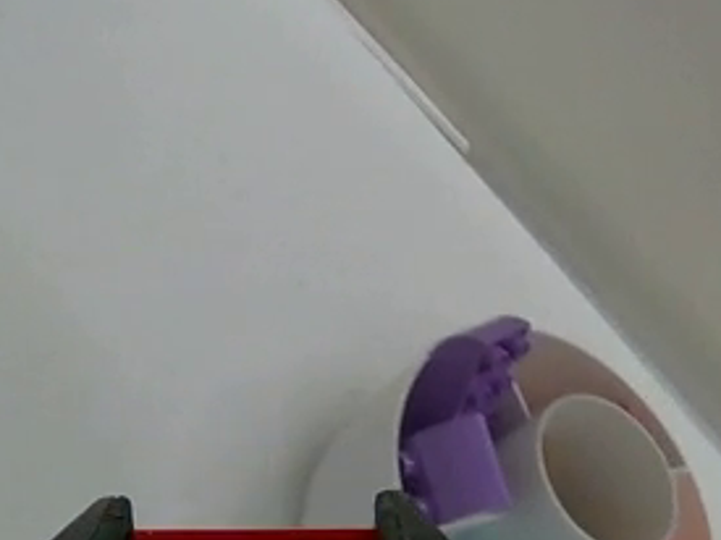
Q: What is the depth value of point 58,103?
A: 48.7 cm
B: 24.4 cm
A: A
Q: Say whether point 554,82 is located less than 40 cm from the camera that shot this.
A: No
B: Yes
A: A
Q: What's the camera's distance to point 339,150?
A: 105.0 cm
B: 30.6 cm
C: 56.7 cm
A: C
